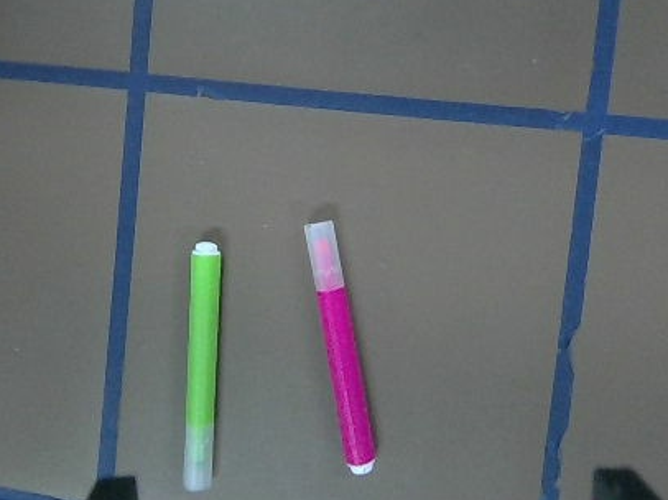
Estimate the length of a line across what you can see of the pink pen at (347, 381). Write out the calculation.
Physical span ≈ 13.3 cm
Opposite edges: (319, 222), (363, 473)
Apparent span = √((363 - 319)² + (473 - 222)²) = 255 px
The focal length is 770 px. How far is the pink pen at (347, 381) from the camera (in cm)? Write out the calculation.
Distance from the camera = focal length · physical span / apparent span = 770 · 13.3 / 255 = 40.2 cm
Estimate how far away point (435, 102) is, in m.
0.397
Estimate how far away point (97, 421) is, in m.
0.429
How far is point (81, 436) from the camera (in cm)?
43.1
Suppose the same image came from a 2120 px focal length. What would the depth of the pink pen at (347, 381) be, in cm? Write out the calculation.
Distance from the camera = focal length · physical span / apparent span = 2120 · 13.3 / 255 = 110.6 cm
